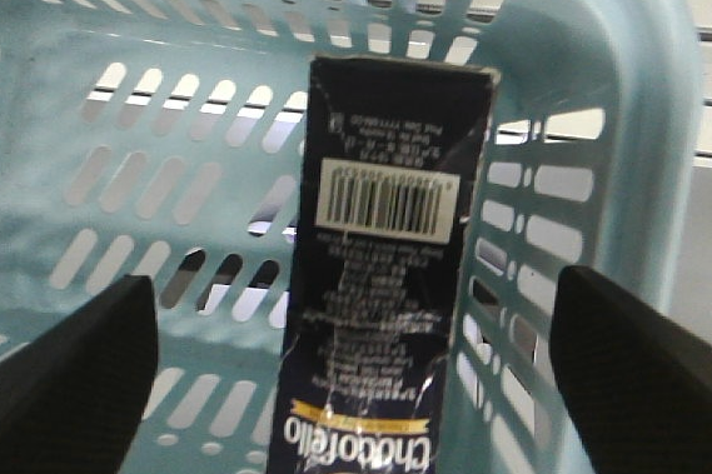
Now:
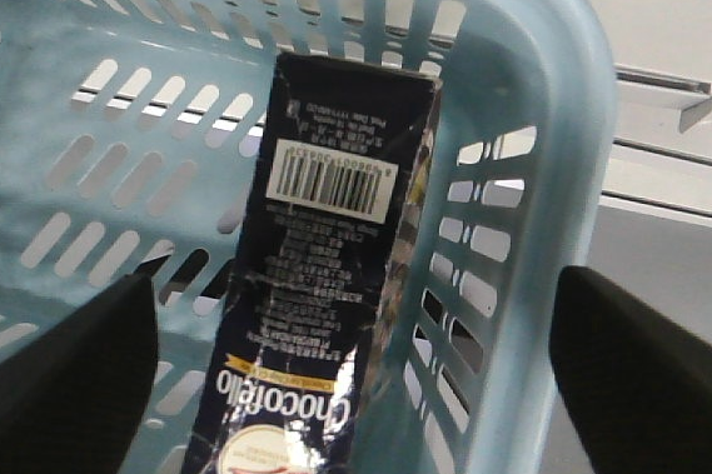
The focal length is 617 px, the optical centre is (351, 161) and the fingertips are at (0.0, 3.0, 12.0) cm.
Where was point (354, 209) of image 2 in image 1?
[415, 231]
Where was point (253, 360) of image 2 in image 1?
[322, 407]
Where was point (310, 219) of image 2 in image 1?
[368, 247]
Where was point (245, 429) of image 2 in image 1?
out of view
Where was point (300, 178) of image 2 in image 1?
[353, 201]
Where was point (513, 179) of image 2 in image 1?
[578, 168]
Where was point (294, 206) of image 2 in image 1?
[349, 234]
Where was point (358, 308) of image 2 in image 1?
[429, 339]
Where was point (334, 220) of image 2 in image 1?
[395, 246]
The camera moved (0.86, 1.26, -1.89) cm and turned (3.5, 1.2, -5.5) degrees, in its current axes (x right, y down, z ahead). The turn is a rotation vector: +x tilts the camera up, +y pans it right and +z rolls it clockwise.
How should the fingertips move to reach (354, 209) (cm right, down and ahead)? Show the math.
Same point in image 1: (415, 231)
Lens distortion: small
With the camera's turn undone = (415, 231) rotated by (-3.5, -1.2, 5.5) degrees = (394, 275)
Disparity in y = 275 - 209 = 66 px
Pixels from centre = 275 - 161 = 114 px
Depth = (focal length * move down - pixels from centre * move ahead) / disparity = (617 * 1.26 - 114 * (-1.89)) / 66 = (777.42 - (-215.46)) / 66 = 992.88 / 66 = 15.0 cm
Right of the camera = (x - centre x) * depth / focal length = (354 - 351) * 15.0 / 617 = 0.1 cm
Down from the camera = (y - centre y) * depth / focal length = (209 - 161) * 15.0 / 617 = 1.2 cm
Offset = (right, down, depth) - fingertips = (0.1, 1.2, 15.0) - (0.0, 3.0, 12.0) = (0.1, -1.8, 3.0) cm
Is that point where the fingertips would close? no
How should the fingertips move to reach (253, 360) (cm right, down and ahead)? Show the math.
Same point in image 1: (322, 407)
Lens distortion: small
With the camera's turn undone = (322, 407) rotated by (-3.5, -1.2, 5.5) degrees = (282, 448)
Disparity in y = 448 - 360 = 88 px
Pixels from centre = 448 - 161 = 287 px
Depth = (focal length * move down - pixels from centre * move ahead) / disparity = (617 * 1.26 - 287 * (-1.89)) / 88 = (777.42 - (-542.43)) / 88 = 1319.85 / 88 = 15.0 cm
Right of the camera = (x - centre x) * depth / focal length = (253 - 351) * 15.0 / 617 = -2.4 cm
Down from the camera = (y - centre y) * depth / focal length = (360 - 161) * 15.0 / 617 = 4.8 cm
Offset = (right, down, depth) - fingertips = (-2.4, 4.8, 15.0) - (0.0, 3.0, 12.0) = (-2.4, 1.8, 3.0) cm
Is that point where the fingertips would close? no
